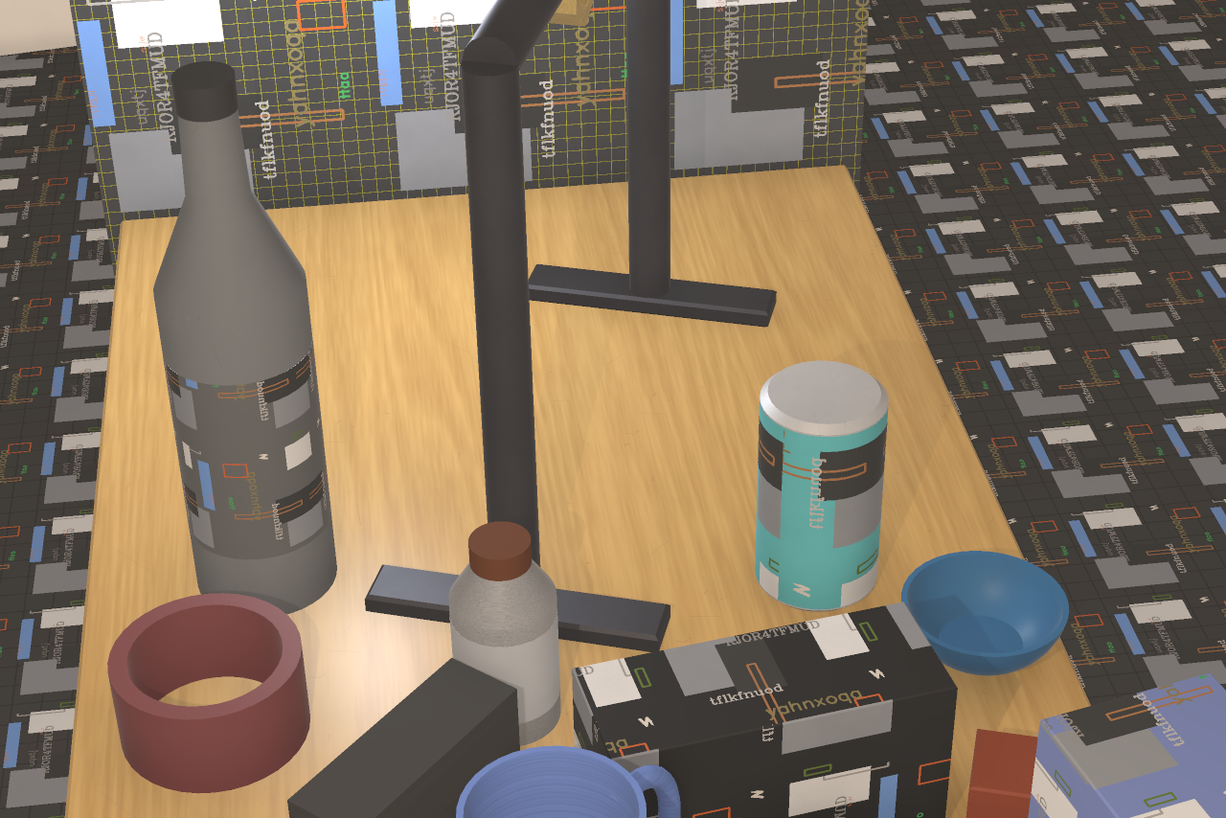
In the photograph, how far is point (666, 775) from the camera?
3.228 feet

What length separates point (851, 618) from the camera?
1063mm

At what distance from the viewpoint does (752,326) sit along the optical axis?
144.1cm

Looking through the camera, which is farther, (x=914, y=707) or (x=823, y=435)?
(x=823, y=435)

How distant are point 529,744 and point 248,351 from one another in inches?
9.42

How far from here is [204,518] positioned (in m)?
1.181

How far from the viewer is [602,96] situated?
5.113 ft

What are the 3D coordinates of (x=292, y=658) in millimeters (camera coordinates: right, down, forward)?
(-157, 122, 1109)

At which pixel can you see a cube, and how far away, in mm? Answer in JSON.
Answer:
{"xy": [1001, 775], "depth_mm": 1044}

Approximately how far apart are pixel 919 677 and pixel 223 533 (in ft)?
1.241

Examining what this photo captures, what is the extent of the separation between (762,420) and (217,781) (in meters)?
0.326

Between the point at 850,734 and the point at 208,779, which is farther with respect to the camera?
the point at 208,779

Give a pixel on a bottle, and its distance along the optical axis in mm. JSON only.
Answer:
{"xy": [240, 369], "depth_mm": 1120}

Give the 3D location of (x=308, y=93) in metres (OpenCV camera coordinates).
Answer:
(-0.205, -0.213, 1.528)

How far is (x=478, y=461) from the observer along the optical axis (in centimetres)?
132.4

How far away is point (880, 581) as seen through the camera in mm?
1227

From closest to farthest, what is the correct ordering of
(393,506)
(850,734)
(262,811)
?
(850,734)
(262,811)
(393,506)

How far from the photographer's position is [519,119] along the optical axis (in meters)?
1.035

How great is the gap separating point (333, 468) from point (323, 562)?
0.379 ft
